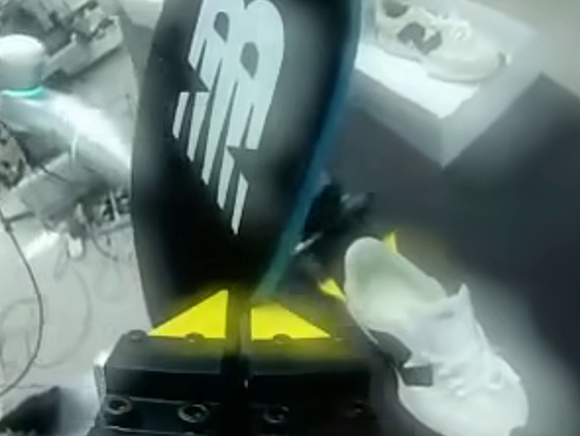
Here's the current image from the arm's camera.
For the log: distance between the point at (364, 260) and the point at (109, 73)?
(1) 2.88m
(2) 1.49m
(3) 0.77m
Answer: (1) 2.88m
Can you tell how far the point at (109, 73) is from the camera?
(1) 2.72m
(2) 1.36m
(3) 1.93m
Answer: (1) 2.72m
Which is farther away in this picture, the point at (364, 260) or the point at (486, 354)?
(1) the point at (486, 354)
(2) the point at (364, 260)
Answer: (2) the point at (364, 260)
